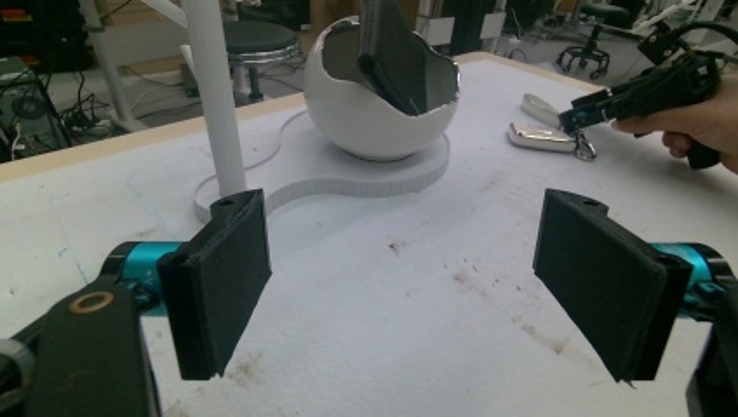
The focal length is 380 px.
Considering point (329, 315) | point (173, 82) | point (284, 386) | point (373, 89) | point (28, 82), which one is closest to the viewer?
point (284, 386)

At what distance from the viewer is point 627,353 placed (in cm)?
7.2

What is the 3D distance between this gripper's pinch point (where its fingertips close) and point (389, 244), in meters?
0.162

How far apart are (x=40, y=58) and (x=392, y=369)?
2760 mm

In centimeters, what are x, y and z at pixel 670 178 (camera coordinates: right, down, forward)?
(30.9, -3.1, 38.4)

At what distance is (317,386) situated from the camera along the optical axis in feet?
0.615

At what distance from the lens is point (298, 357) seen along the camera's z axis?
0.199m

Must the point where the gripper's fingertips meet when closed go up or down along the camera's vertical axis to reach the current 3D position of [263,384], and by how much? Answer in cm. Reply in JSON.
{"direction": "down", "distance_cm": 8.0}

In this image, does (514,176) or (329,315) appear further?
(514,176)

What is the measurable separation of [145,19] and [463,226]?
180.0cm

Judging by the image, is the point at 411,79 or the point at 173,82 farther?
the point at 173,82

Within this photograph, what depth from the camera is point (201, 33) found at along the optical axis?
0.214 m

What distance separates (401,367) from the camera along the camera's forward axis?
0.199m

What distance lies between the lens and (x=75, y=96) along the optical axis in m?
1.862

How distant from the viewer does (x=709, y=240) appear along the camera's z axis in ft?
1.002

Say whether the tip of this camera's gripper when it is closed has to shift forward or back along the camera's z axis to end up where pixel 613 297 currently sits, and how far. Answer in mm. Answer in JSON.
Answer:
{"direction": "back", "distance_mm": 37}

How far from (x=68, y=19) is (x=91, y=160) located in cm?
239.3

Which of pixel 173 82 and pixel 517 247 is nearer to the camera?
pixel 517 247

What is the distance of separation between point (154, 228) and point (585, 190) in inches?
14.50

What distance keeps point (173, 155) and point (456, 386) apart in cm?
30.9

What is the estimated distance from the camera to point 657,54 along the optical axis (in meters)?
0.379

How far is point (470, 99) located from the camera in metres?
0.514

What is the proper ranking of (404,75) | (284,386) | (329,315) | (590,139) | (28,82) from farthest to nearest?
(28,82) > (590,139) > (404,75) > (329,315) > (284,386)

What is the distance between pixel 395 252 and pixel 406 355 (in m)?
0.079

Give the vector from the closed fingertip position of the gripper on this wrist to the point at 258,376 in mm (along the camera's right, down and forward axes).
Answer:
(-65, 77, 76)

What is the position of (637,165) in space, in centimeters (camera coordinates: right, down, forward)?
(28.6, -4.6, 39.9)

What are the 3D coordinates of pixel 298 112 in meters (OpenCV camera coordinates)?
(-0.084, -0.115, 0.448)
